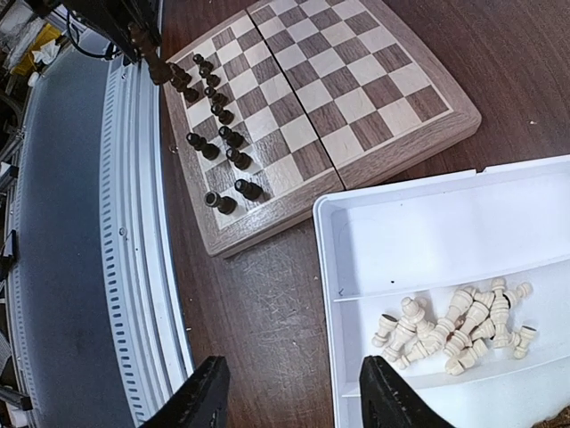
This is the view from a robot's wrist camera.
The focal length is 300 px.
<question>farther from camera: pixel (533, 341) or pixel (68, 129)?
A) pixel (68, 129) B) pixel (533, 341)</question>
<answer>A</answer>
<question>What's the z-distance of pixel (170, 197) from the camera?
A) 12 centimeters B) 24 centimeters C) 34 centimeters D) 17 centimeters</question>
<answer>C</answer>
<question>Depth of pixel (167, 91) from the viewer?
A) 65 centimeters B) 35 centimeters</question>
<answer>B</answer>
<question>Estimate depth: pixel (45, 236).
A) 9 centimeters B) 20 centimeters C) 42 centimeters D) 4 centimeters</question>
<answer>C</answer>
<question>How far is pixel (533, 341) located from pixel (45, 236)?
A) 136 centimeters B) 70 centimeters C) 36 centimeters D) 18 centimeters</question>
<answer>B</answer>
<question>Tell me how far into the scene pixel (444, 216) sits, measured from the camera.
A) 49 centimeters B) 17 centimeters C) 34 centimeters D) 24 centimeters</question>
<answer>D</answer>
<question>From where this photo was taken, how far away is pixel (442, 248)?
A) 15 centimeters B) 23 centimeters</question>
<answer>B</answer>
